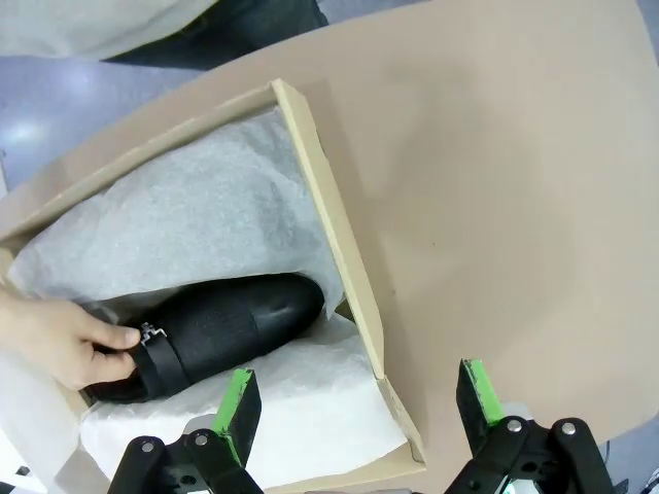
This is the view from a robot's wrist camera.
range to the glossy black shoe near (221, 329): 0.28 m
measured depth of point (341, 394): 0.26 m
point (72, 272) z-depth: 0.27 m
point (187, 241) / the glossy black shoe near (221, 329) distance: 0.07 m
estimated 3D distance, point (341, 394) to point (105, 222): 0.22 m
point (449, 447) depth from viewpoint: 0.38 m
direct distance point (449, 447)–point (72, 272): 0.43 m
point (411, 130) depth value: 0.30 m
